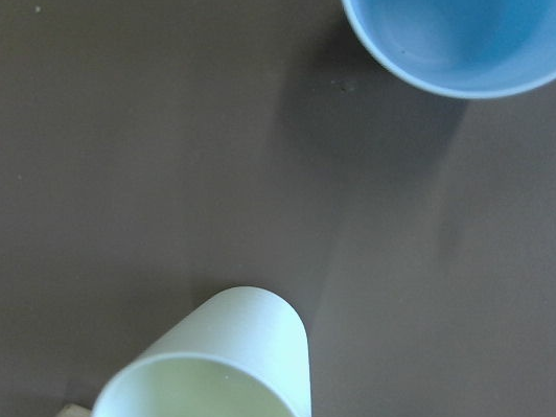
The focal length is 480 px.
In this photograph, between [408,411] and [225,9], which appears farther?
[408,411]

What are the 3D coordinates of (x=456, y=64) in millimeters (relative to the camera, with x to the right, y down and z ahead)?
(75, -60, 198)

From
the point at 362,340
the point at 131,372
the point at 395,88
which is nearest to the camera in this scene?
the point at 131,372

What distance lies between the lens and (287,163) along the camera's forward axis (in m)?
0.22

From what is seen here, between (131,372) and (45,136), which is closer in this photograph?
(131,372)

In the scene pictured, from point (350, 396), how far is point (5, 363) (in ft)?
0.61

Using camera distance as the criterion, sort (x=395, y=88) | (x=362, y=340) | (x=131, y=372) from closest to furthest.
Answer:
(x=131, y=372) < (x=395, y=88) < (x=362, y=340)

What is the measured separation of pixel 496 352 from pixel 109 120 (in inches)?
8.41

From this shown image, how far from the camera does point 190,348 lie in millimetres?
161

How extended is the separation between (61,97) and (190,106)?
64mm

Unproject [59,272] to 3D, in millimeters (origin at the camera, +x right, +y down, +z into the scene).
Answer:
(-112, 33, 254)

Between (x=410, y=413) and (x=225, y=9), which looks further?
(x=410, y=413)

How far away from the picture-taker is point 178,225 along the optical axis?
9.35 inches

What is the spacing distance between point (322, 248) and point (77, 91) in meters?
0.14

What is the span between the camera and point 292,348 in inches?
7.64

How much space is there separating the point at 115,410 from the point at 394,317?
12.7cm

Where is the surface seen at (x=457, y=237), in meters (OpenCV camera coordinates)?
(0.081, 0.013, 0.217)

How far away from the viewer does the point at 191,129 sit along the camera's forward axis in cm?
22.6

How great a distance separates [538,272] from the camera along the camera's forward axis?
214 mm

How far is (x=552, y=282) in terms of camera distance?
0.21 m

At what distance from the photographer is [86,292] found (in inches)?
10.01

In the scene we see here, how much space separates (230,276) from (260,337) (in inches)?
2.45

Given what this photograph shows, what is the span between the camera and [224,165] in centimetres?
22.7
